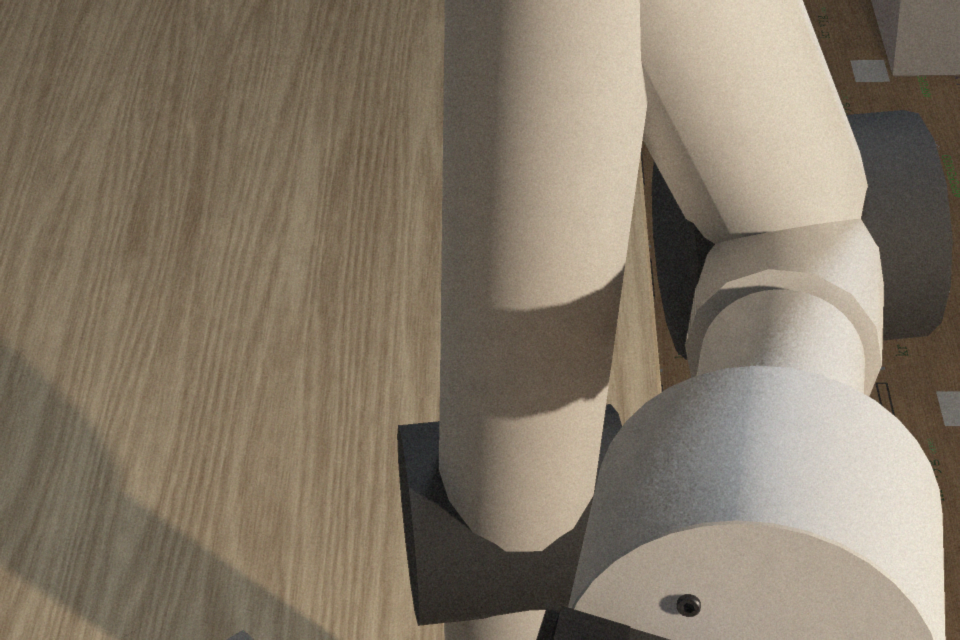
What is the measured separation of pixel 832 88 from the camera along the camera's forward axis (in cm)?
54.4

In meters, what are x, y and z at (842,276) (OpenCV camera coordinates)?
(0.093, -0.011, 0.543)

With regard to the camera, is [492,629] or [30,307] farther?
[30,307]

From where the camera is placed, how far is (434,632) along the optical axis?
880 millimetres

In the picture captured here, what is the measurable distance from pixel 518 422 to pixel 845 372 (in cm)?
11.8

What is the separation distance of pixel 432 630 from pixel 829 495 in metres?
0.47

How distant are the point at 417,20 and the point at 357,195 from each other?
7.97 inches

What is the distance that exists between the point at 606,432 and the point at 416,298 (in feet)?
1.32

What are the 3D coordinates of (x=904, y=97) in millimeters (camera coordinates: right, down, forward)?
(528, -277, 2628)

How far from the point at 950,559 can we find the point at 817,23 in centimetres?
104.0

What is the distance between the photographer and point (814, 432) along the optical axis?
0.45m

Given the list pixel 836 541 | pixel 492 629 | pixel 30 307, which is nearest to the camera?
pixel 836 541

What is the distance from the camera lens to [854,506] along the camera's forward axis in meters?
0.43

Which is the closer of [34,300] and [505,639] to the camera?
[505,639]

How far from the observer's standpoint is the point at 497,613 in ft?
2.26

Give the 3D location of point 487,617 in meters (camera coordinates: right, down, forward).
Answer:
(0.002, 0.098, 0.695)

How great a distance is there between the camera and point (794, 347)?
1.680 ft

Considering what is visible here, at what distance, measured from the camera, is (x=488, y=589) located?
67.3cm

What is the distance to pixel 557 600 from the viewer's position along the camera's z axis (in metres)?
0.68

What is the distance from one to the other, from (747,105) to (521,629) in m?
0.25

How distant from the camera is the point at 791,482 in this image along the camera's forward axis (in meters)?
0.43

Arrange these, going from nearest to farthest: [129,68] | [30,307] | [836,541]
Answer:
[836,541]
[30,307]
[129,68]
